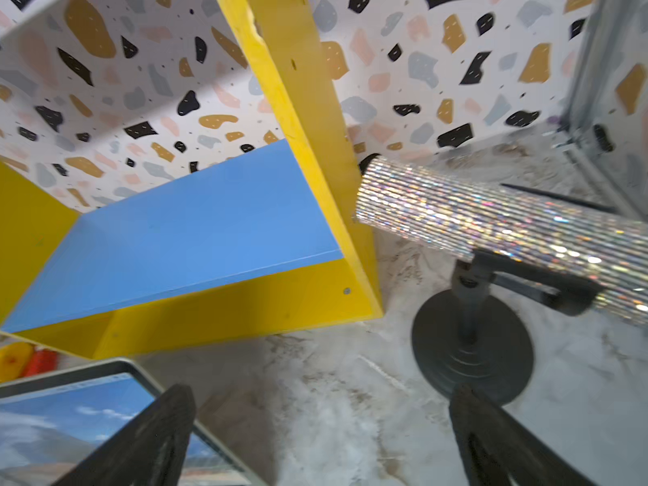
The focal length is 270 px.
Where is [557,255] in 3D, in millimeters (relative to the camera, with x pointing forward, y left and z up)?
(110, -94, -5)

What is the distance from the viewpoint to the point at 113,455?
0.210 ft

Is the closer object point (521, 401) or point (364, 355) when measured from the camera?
point (521, 401)

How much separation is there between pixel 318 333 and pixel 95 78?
1.566ft

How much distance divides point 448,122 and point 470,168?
0.084m

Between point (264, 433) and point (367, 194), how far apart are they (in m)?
0.296

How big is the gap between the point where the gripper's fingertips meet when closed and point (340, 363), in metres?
0.247

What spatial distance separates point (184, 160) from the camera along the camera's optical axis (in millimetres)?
505

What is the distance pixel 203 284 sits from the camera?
0.935 feet

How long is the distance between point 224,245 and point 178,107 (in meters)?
0.268

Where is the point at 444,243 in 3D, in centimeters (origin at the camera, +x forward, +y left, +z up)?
(13.8, -6.1, 0.0)

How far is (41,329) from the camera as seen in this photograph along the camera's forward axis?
1.308 ft

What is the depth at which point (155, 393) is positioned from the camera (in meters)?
0.188

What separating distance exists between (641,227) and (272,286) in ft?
1.233

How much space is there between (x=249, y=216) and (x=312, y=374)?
192 mm

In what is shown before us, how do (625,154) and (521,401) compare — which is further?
(625,154)

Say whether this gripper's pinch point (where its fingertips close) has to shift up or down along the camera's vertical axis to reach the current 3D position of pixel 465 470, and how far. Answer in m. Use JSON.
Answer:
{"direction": "down", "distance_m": 0.019}

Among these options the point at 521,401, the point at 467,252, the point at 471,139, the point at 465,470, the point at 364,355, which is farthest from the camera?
the point at 471,139

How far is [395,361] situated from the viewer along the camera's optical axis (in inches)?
12.04

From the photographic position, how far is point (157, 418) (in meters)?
0.077

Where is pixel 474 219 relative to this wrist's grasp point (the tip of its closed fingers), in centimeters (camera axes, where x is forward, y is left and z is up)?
(3.0, -6.9, 6.0)

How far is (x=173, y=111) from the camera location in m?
0.436

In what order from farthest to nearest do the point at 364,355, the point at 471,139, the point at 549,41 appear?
1. the point at 471,139
2. the point at 549,41
3. the point at 364,355

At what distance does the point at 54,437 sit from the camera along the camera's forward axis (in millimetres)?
239

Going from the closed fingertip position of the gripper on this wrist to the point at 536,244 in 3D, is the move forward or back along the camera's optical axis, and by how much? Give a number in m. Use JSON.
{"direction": "forward", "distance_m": 0.018}

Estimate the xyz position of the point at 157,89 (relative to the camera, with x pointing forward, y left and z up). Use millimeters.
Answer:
(411, 253, 217)
